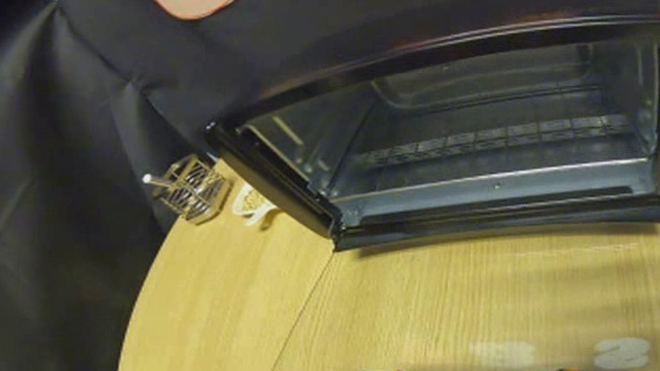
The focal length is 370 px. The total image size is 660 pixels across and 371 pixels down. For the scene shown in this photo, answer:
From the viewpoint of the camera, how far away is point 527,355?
0.679ft

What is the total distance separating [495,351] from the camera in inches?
8.83

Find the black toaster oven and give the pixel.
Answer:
(516,114)

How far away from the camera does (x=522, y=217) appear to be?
24.9 centimetres

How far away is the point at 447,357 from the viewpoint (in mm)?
243

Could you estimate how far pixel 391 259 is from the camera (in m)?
0.335
